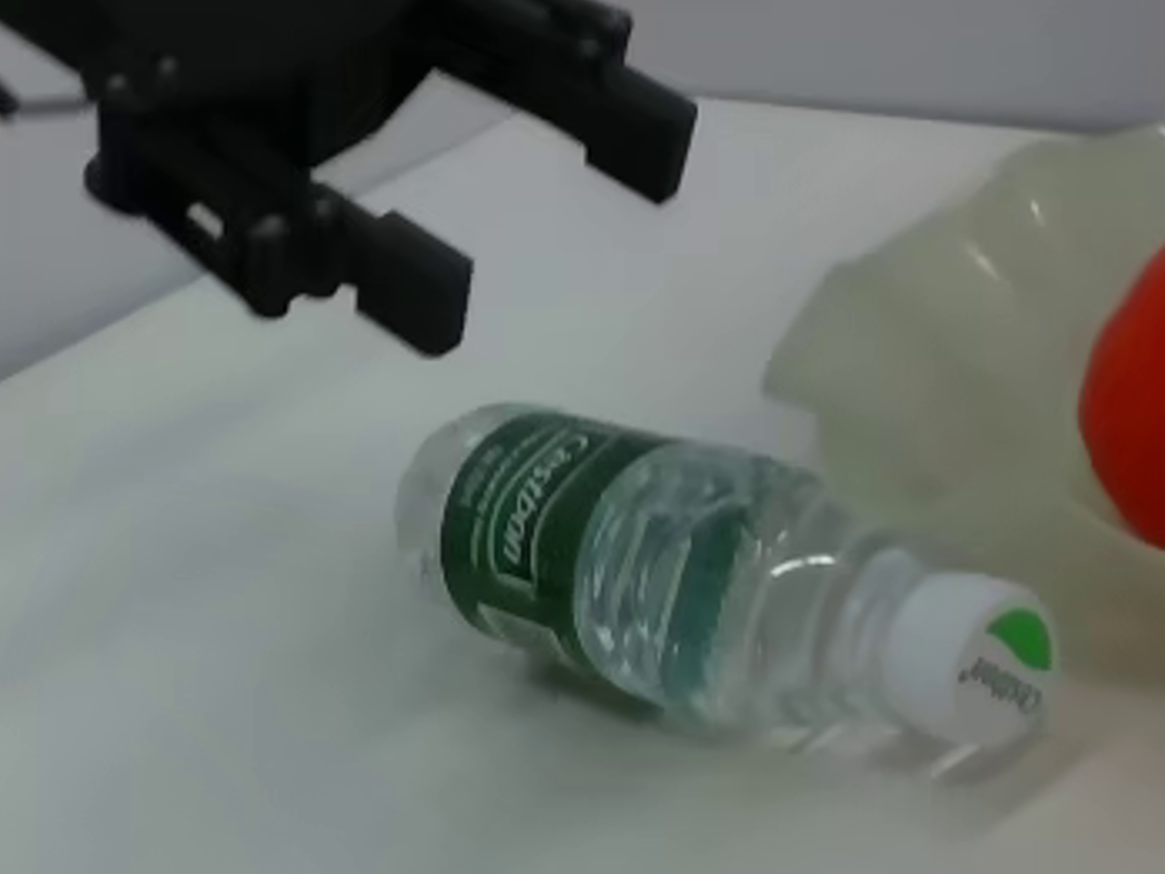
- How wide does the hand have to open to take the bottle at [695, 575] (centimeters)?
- I'd put it at 6.0 cm.
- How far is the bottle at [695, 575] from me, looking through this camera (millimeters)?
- Approximately 424 mm.
